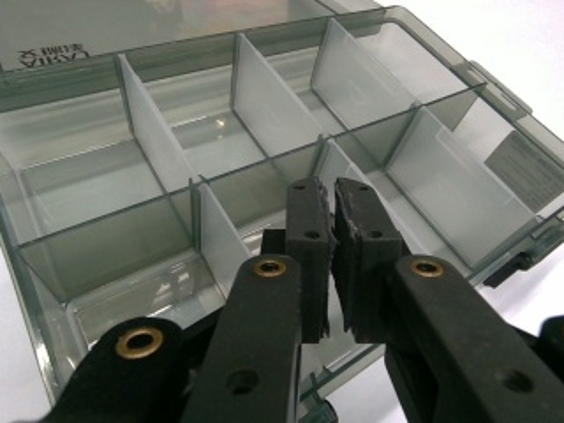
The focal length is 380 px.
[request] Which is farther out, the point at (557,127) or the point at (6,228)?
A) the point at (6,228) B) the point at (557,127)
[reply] B)
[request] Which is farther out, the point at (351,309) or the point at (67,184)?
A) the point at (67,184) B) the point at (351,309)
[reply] A)
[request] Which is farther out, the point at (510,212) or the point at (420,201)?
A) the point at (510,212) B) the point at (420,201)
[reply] B)
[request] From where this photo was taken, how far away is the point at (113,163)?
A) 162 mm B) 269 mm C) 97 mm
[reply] A)
